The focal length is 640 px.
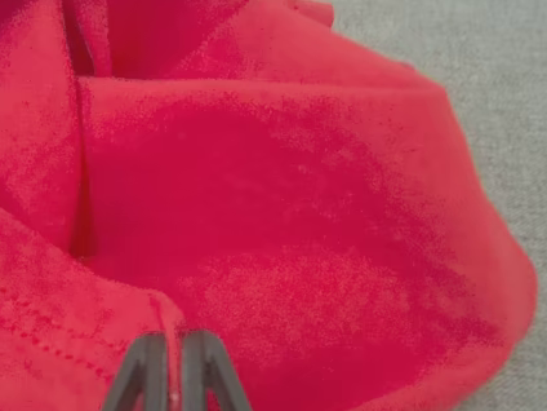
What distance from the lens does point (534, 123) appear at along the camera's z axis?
195mm

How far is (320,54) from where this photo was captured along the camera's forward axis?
0.517ft

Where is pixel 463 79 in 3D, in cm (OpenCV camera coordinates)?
(5.7, -3.7, 21.1)

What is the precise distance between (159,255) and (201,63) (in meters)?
0.058

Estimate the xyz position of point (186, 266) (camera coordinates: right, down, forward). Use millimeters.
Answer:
(-19, 14, 142)

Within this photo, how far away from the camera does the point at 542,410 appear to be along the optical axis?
0.425ft

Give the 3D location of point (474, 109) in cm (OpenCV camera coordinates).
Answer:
(5.8, -2.7, 19.9)

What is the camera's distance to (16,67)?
0.488 ft

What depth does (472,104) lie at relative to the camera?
0.201m

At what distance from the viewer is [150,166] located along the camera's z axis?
0.144 m

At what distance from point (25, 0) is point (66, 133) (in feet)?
0.114

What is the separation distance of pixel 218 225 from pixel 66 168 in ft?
0.127

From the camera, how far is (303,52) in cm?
16.0

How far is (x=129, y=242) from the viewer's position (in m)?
0.147

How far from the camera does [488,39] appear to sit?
0.230 metres
